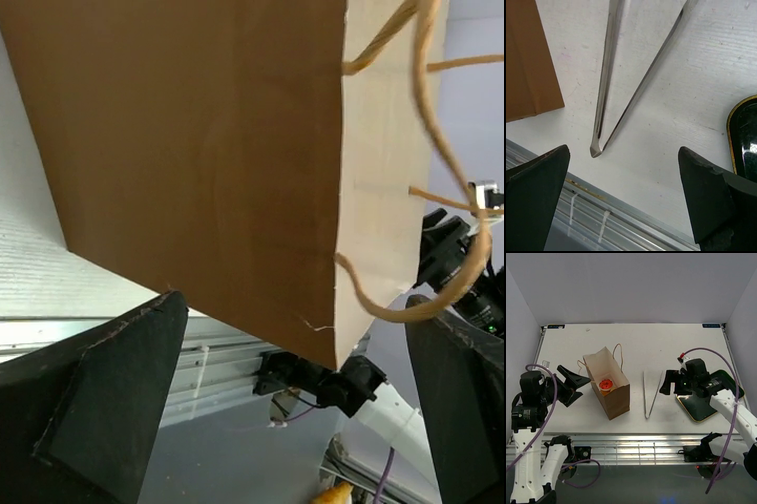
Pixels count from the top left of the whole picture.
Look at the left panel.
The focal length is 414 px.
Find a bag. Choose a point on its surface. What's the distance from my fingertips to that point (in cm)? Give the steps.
Where the fingertips would meet: pixel (293, 302), depth ≈ 14.9 cm
Bag: pixel (190, 158), depth ≈ 21.5 cm
Forward = object depth − fingertip depth = 21.5 − 14.9 = 6.6 cm
Right of the fingertips ≈ -5.6 cm
Down from the fingertips ≈ -6.8 cm
Distance = √(forward² + right² + down²) = √(6.6² + (-5.6)² + (-6.8)²) = 11.0 cm
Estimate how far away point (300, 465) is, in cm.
83.9
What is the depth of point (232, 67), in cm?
17.8
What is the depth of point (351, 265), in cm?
19.0
